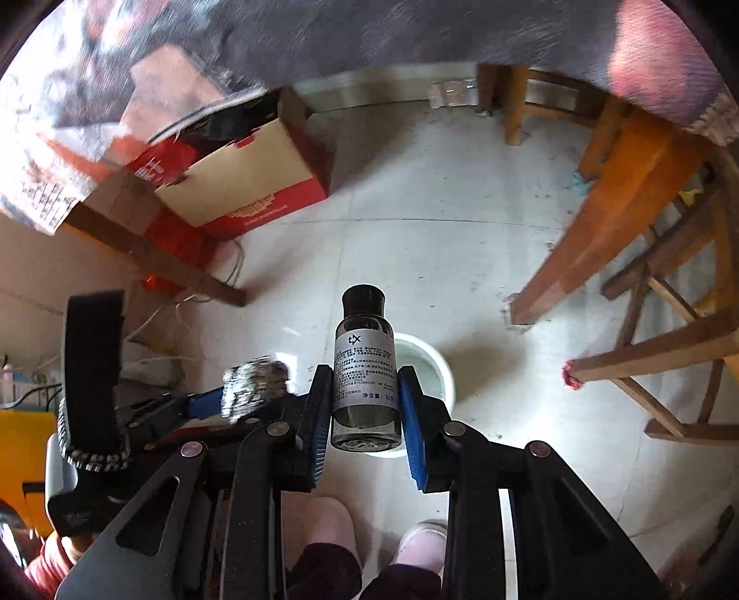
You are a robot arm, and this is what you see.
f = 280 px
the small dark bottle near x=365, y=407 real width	2.4 cm.
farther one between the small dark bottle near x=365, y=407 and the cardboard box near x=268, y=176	The cardboard box.
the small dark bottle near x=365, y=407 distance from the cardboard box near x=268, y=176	62.3 cm.
